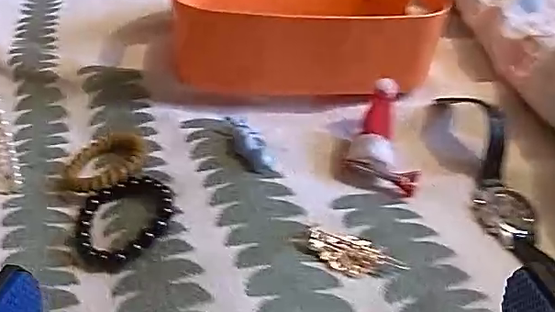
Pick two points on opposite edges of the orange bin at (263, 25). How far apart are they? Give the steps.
True size ≈ 18.6 cm
Opposite edges: (173, 23), (444, 23)
Apparent size = 444 - 173 = 271 px
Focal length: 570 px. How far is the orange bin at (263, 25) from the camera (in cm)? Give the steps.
Depth = focal length * true size / apparent size = 570 * 18.6 / 271 = 39.1 cm
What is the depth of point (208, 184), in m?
0.326
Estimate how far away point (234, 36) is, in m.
0.370
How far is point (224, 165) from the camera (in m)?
0.341
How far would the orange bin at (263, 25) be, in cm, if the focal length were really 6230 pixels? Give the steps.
Depth = focal length * true size / apparent size = 6230 * 18.6 / 271 = 427.6 cm
